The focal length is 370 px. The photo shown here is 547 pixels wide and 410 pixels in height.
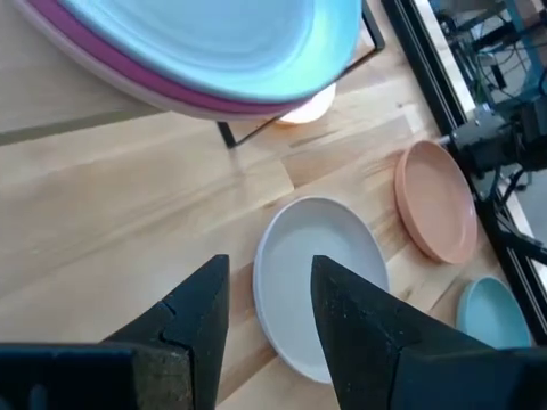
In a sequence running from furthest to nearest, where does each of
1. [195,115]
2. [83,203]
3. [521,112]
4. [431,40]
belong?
1. [431,40]
2. [521,112]
3. [83,203]
4. [195,115]

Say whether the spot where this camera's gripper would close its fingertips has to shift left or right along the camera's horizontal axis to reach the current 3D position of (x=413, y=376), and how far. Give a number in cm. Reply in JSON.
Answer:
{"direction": "right", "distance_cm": 2.1}

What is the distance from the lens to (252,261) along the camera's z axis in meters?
0.355

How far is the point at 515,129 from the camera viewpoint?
585 mm

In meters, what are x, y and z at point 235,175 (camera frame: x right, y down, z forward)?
(-0.039, -0.029, 0.368)

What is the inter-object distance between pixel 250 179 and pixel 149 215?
0.379 ft

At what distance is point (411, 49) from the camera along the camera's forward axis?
653 millimetres

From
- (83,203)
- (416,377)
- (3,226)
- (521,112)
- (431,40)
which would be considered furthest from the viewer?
(431,40)

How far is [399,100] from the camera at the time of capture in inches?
23.72

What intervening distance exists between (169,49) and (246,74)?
0.121 feet

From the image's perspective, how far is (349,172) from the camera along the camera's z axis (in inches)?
18.94

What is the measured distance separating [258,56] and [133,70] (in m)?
0.066

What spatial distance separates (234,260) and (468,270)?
0.429 meters

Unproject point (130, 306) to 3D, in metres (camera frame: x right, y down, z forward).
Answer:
(-0.110, 0.078, 0.274)

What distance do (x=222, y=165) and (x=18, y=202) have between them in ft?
0.585

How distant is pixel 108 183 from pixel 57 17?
0.619ft

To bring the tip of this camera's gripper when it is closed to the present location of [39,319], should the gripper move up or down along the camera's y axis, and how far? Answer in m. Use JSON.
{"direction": "down", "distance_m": 0.058}

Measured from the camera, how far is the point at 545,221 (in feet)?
9.848

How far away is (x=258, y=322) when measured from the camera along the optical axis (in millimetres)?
341

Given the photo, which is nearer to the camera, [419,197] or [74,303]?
[74,303]

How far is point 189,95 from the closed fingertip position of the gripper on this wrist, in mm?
76

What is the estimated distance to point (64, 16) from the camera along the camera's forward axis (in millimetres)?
114

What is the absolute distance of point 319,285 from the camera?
0.319 ft

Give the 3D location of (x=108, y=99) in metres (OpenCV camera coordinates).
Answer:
(-0.072, -0.046, 0.154)

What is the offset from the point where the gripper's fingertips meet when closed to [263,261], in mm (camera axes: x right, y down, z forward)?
(-11, 35, 251)

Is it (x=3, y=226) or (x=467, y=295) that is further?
(x=467, y=295)

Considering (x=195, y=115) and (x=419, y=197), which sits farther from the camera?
(x=419, y=197)
